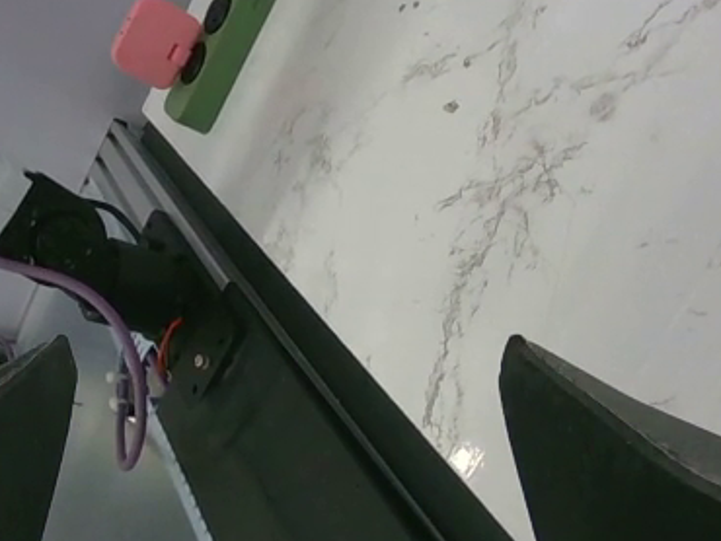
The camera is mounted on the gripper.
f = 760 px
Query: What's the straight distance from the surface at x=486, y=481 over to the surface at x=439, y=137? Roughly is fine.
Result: 18 cm
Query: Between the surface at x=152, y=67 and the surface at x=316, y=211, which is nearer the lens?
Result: The surface at x=316, y=211
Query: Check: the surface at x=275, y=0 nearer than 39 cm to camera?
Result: Nope
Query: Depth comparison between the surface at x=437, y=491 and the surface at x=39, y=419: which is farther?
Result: The surface at x=437, y=491
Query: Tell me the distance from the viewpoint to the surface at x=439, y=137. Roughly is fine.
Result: 41 cm
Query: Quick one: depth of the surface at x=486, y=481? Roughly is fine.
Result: 33 cm
